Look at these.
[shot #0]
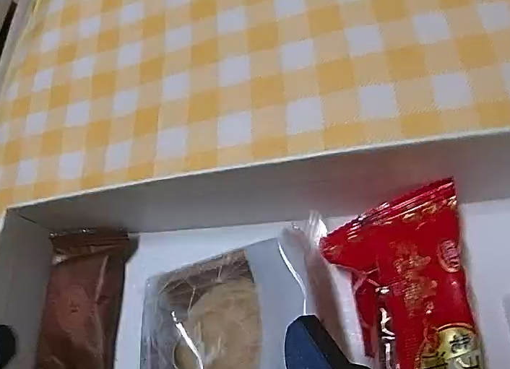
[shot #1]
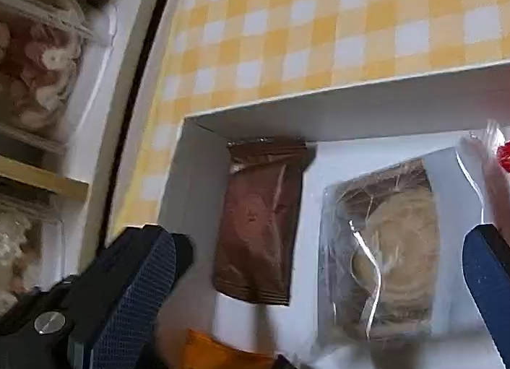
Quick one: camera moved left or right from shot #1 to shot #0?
right
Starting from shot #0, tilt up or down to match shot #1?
down
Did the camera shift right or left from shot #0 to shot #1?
left
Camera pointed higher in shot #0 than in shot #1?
yes
